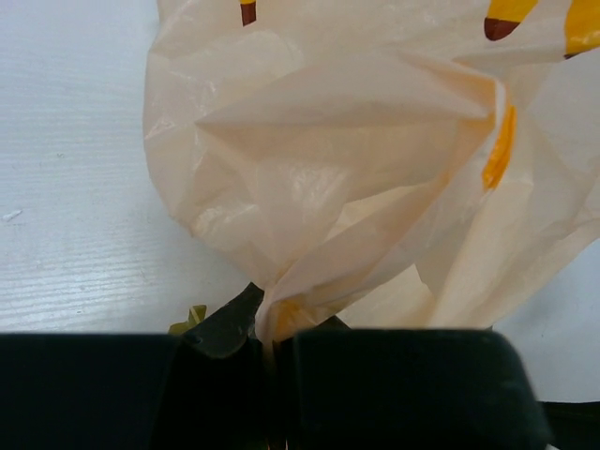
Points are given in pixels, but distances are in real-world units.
From the spot at pixel 220,54 to the spot at pixel 49,23 it is 4 inches.
The direct distance between the spot at pixel 547,229 and the spot at pixel 562,275 works out to 6 inches.
The distance separating the spot at pixel 108,155 and the spot at pixel 91,82 is roughly 2 inches.
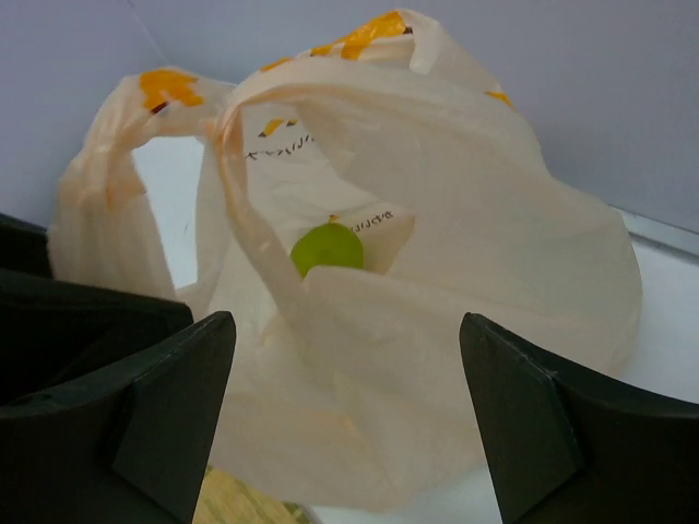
From the spot at pixel 480,487 to the spot at pixel 236,72 it is 24 inches.
The direct distance between the spot at pixel 481,35 and the spot at pixel 570,499 works out to 14 inches.
The distance separating the spot at pixel 55,507 and the spot at pixel 177,258 is roughly 20 inches.
